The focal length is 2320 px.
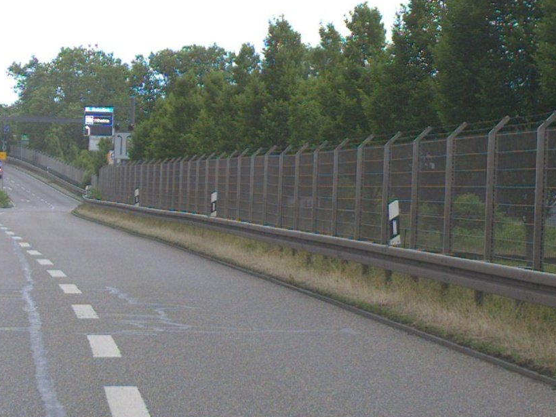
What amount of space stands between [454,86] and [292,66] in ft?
105

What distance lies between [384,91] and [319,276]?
19.3 metres

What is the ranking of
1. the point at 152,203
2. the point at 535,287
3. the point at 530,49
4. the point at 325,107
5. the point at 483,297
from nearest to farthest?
the point at 535,287, the point at 483,297, the point at 530,49, the point at 325,107, the point at 152,203

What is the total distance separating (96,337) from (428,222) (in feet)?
35.3

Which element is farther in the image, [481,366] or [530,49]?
[530,49]

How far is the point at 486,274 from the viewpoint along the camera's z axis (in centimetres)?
2454

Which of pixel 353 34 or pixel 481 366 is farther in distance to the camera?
pixel 353 34

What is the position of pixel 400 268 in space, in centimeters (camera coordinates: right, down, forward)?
(157, 76, 3002)

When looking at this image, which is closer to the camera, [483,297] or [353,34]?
[483,297]

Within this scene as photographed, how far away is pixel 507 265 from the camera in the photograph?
83.3 feet

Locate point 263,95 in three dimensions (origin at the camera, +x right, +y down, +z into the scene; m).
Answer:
(-0.44, -3.41, 70.40)

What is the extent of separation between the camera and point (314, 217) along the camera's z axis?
44.9 meters

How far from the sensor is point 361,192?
130 ft

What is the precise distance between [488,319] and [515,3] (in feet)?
50.0

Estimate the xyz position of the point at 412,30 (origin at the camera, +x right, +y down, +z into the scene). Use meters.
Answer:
(2.68, -3.52, 46.31)

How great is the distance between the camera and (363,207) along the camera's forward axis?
3942 centimetres

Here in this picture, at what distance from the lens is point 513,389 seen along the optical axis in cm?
1783

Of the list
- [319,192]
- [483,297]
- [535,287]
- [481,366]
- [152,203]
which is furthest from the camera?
[152,203]

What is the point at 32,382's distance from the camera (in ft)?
58.3

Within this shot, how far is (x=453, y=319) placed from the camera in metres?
24.2

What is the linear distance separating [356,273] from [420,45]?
43.1ft

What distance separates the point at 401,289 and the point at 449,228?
2674 millimetres

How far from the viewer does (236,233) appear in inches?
2104
